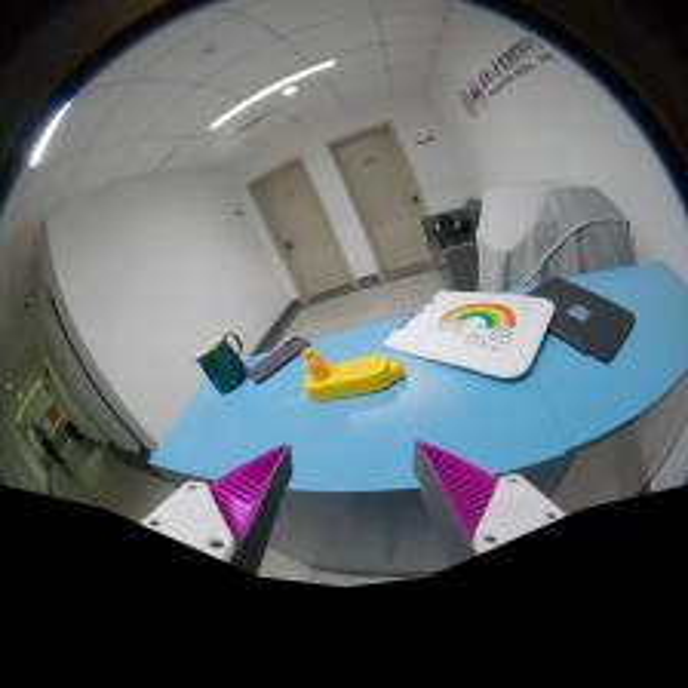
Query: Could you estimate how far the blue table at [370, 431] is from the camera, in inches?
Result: 13.9 inches
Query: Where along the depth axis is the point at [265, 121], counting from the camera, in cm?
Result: 211.9 centimetres
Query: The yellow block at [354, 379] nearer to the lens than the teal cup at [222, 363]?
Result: yes
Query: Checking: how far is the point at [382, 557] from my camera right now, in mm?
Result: 506 millimetres
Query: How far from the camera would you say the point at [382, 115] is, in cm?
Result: 248.8 centimetres
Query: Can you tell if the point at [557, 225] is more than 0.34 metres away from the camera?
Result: yes
